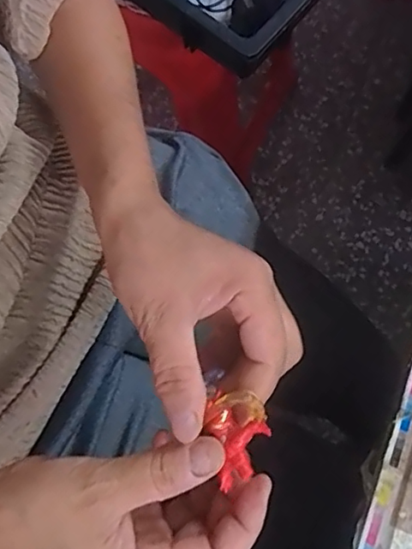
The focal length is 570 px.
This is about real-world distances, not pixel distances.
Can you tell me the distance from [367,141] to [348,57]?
0.205 metres

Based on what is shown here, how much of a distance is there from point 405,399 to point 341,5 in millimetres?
1085

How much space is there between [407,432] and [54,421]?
24.3 cm

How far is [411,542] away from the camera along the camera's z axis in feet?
0.995

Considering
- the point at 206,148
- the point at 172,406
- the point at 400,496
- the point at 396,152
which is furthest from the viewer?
the point at 396,152

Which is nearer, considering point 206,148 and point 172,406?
point 172,406

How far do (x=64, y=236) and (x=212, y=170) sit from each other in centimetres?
19.0

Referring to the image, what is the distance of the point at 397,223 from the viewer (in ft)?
3.465

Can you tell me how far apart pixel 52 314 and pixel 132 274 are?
141mm

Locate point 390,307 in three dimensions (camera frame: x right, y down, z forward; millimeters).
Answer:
(344, 59, 1043)

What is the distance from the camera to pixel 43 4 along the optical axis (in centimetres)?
33.3

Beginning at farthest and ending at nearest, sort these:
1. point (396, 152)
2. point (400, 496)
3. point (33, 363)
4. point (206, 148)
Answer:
point (396, 152)
point (206, 148)
point (33, 363)
point (400, 496)

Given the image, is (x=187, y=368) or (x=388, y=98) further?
(x=388, y=98)

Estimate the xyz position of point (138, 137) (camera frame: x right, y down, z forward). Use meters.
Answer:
(-0.038, -0.079, 0.320)

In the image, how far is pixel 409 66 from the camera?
1.084m

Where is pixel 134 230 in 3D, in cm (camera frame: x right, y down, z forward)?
(-3.5, -2.3, 28.4)

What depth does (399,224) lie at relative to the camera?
3.460ft

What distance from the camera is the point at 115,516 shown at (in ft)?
0.890

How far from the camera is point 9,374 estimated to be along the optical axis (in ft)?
1.263

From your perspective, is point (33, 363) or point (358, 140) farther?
point (358, 140)

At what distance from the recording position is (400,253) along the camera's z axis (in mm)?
1044

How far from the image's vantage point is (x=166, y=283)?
0.276 metres

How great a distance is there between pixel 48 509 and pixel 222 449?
79mm
